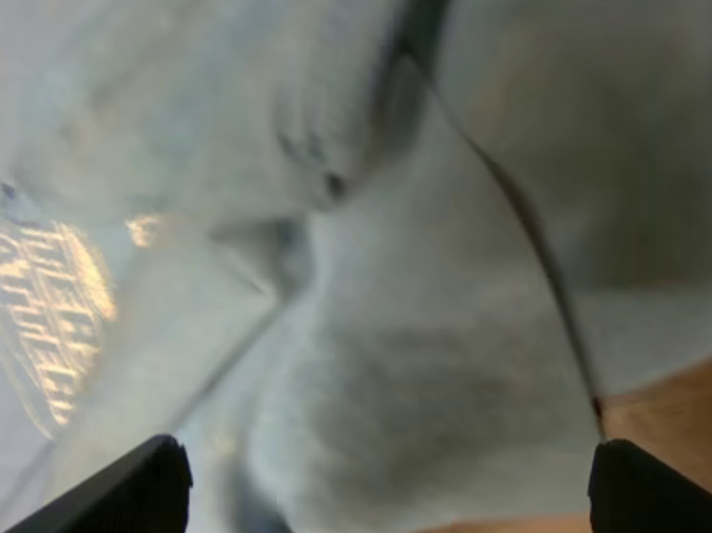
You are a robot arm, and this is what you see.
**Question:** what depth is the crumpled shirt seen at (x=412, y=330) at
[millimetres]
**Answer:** 149mm

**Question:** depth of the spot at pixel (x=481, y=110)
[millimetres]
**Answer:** 131mm

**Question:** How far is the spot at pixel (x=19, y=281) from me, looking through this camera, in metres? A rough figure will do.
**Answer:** 0.19m

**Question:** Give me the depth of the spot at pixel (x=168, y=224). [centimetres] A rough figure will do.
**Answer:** 16cm

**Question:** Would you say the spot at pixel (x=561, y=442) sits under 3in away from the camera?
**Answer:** No

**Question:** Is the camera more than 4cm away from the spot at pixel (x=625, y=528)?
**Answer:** Yes

